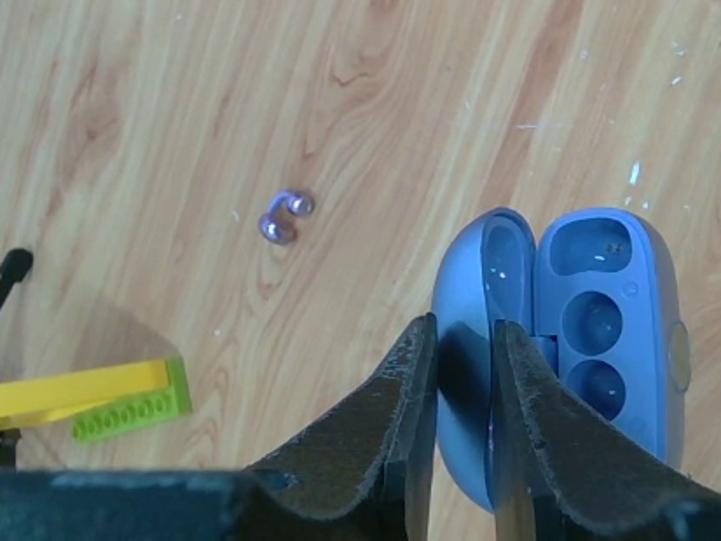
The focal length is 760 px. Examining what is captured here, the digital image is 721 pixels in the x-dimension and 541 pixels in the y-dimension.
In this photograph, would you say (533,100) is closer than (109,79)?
Yes

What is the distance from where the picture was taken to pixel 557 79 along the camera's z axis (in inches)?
11.86

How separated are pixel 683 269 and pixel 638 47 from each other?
0.089 m

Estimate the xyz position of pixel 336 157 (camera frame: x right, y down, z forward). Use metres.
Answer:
(-0.011, -0.055, 0.375)

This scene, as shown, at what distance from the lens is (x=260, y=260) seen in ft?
1.333

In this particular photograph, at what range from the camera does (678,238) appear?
27.1 centimetres

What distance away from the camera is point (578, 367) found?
142mm

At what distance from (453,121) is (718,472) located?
181 mm

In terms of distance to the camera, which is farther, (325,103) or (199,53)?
(199,53)

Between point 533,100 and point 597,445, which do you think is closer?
point 597,445

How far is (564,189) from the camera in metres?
0.300

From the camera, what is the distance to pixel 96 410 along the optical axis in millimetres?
457

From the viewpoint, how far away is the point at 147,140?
1.521 feet

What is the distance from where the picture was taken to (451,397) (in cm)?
13.9

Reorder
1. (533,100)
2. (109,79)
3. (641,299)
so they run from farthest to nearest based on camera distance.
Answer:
1. (109,79)
2. (533,100)
3. (641,299)

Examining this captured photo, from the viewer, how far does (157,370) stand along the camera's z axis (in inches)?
16.84

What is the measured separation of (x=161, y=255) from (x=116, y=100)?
0.105 m

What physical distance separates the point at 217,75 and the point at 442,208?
16.7cm

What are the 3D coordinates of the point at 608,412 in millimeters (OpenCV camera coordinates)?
(48, 27, 141)

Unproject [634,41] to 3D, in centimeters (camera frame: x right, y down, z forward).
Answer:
(10.7, -9.0, 28.1)

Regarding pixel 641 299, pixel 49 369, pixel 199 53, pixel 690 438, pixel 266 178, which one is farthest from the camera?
pixel 49 369

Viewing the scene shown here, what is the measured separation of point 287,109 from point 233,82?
0.144ft

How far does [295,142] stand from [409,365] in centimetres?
29.1
